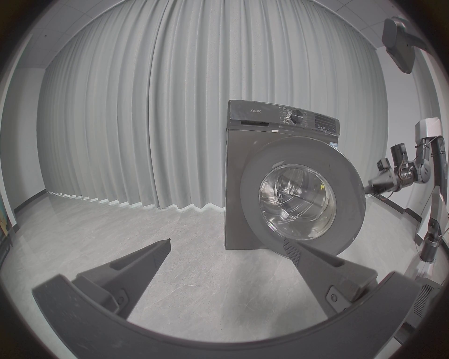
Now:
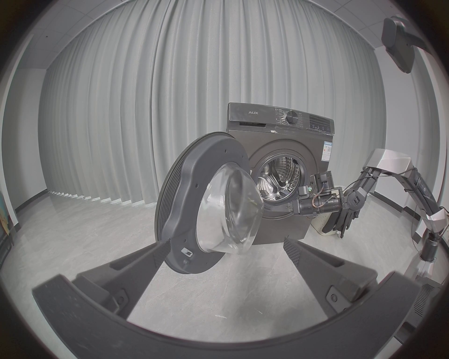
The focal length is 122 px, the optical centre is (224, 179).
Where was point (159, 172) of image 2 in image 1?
[157, 173]
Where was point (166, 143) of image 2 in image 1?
[164, 143]
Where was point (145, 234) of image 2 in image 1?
[142, 237]
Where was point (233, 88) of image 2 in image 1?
[233, 86]
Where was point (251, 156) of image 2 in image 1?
[252, 157]
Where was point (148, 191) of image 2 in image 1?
[145, 192]
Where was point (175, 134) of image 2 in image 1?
[173, 133]
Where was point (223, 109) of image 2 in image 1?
[223, 108]
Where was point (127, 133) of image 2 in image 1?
[124, 133]
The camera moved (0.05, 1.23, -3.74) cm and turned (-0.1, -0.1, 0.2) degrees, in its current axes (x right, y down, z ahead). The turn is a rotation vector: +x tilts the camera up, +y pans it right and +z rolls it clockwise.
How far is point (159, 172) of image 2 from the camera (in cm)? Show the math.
Match in image 1: (157, 173)
Lens distortion: too large to triangulate
Depth: about 105.2 cm
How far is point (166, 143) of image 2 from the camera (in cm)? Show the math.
Match in image 1: (164, 143)
Lens distortion: too large to triangulate
Depth: about 102.4 cm
